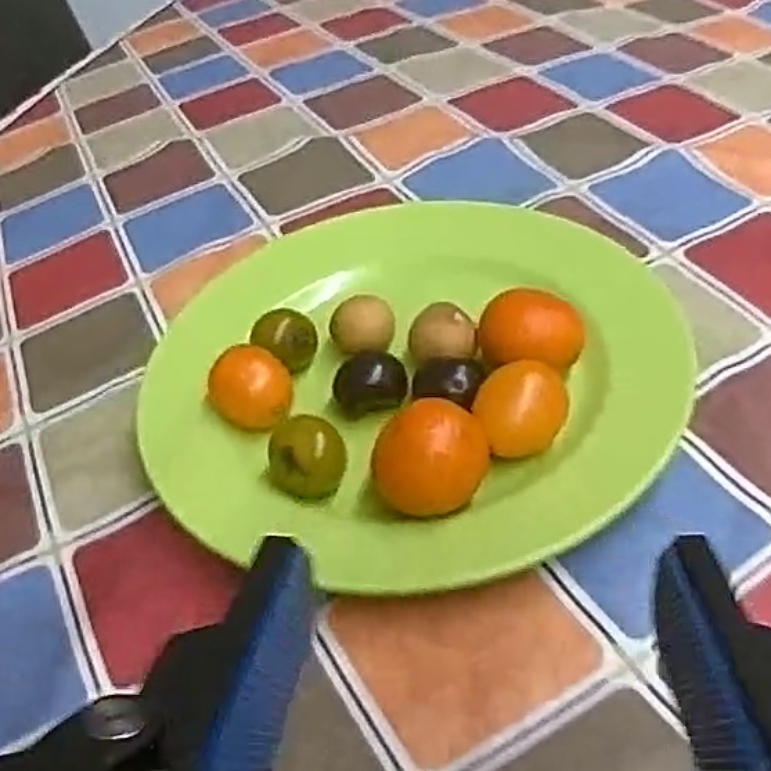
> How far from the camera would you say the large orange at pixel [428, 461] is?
27.2 cm
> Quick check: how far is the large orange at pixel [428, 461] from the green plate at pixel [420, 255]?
14.7 cm
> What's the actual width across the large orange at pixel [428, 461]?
3.7 cm
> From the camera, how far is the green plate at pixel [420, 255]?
39.7 cm
